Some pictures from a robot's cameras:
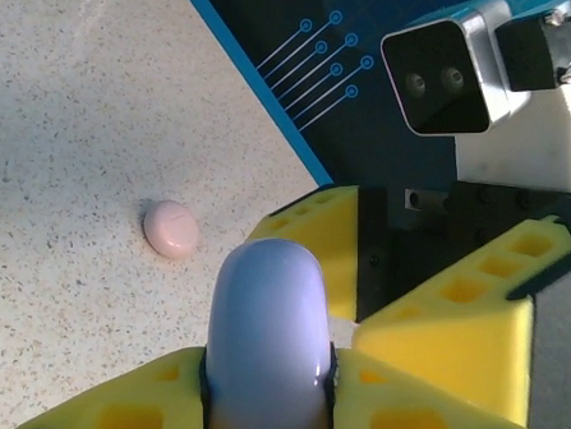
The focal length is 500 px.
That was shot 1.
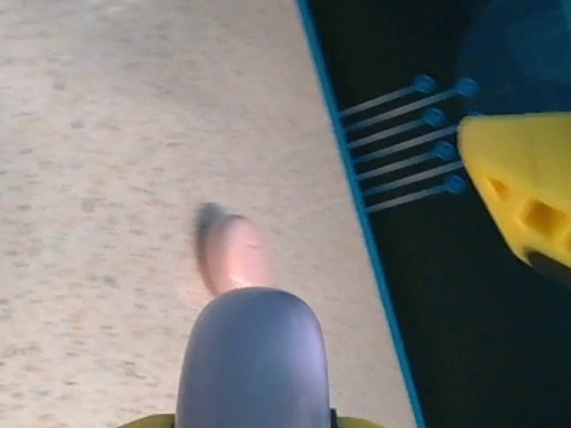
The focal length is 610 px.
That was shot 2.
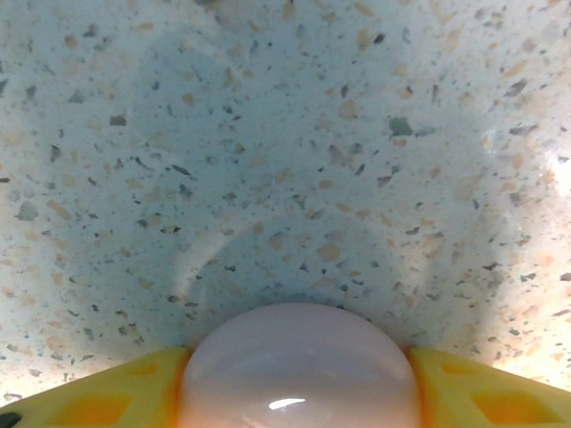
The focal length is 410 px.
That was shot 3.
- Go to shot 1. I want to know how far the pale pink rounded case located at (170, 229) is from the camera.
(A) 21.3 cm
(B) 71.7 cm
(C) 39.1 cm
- C
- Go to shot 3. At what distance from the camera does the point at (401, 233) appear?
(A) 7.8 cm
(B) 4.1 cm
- A
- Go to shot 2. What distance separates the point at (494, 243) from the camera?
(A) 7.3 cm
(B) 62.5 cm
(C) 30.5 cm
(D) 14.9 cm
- B
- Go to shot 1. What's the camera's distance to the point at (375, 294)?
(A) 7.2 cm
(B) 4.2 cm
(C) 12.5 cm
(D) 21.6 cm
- D
